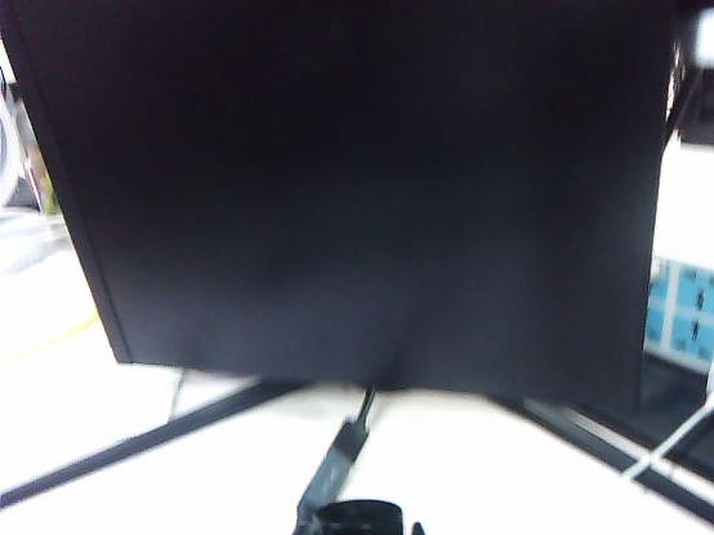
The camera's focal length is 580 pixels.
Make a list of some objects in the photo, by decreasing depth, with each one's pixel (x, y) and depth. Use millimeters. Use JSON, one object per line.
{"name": "white cable", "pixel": [10, 168], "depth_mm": 796}
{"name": "black monitor", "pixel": [453, 195], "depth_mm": 304}

